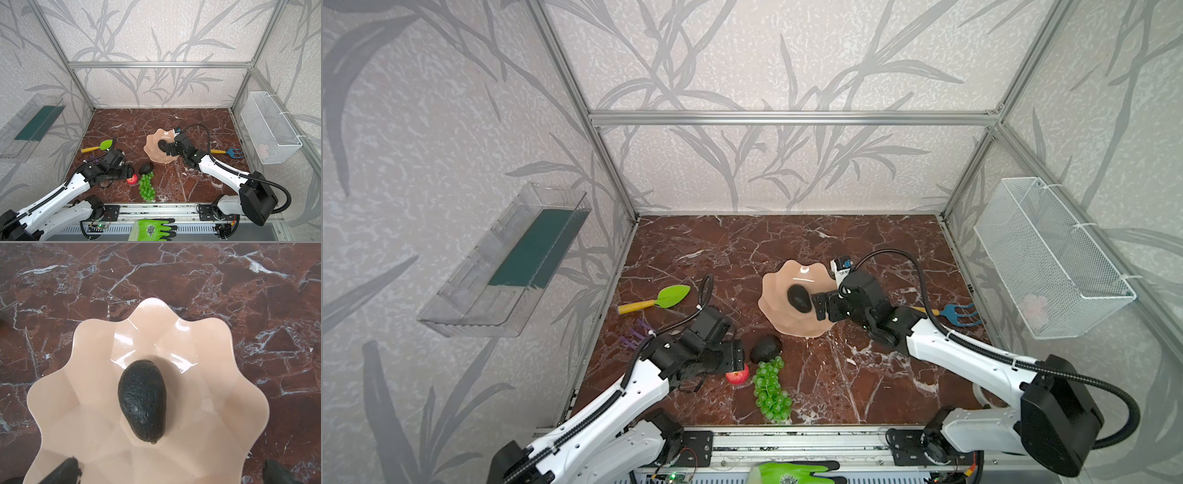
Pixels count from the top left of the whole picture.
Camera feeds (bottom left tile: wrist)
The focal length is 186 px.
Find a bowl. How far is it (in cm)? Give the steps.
Position in the image: (238, 423)
Edges: (27, 406), (268, 420)
Apparent size = √((268 − 27)² + (420 − 406)²) = 241 px
Actual size ≈ 25.0 cm
Depth = focal length × actual size ÷ apparent size = 186 × 25.0 ÷ 241 = 19.3 cm
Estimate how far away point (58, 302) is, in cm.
37.1
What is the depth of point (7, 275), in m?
0.432
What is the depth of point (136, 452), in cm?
22.9
